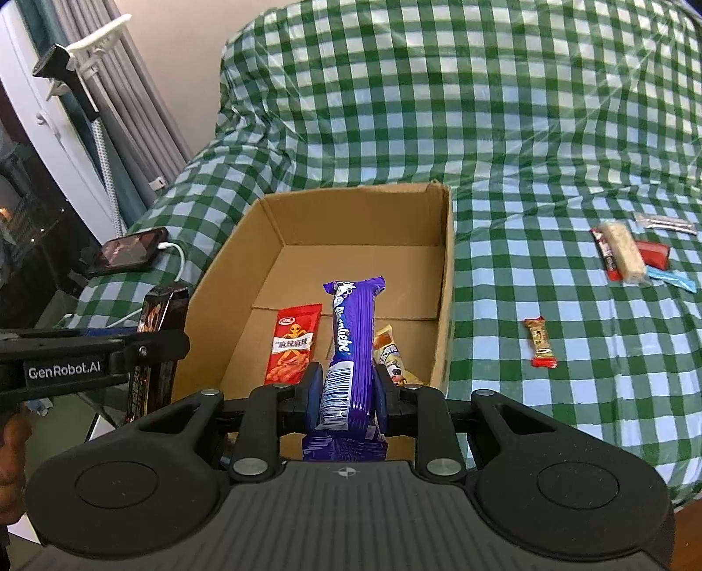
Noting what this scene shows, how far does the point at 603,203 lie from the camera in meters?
0.44

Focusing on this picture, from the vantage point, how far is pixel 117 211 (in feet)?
2.27

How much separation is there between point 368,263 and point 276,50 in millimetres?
528

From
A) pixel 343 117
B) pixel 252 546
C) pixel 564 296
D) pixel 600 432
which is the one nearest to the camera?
pixel 252 546

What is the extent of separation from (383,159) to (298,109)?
216 millimetres

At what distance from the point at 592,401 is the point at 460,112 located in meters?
0.55

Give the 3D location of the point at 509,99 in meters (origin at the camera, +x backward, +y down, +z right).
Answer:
(-0.500, -0.378, 0.315)

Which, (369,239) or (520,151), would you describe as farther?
(520,151)

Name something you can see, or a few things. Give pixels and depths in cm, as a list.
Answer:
- small red-ended bar [541,343]: 33.2 cm
- red packet [292,343]: 39.8 cm

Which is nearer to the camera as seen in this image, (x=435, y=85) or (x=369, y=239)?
(x=369, y=239)

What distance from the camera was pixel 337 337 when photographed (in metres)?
0.15

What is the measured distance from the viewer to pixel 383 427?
0.09m

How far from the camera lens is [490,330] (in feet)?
1.24

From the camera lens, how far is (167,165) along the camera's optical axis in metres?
0.90

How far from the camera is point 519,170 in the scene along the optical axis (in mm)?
537

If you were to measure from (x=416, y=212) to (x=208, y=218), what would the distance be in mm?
325

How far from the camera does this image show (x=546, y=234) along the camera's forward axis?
44.6 centimetres

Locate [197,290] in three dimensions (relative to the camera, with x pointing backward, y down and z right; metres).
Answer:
(-0.365, -0.003, -0.179)
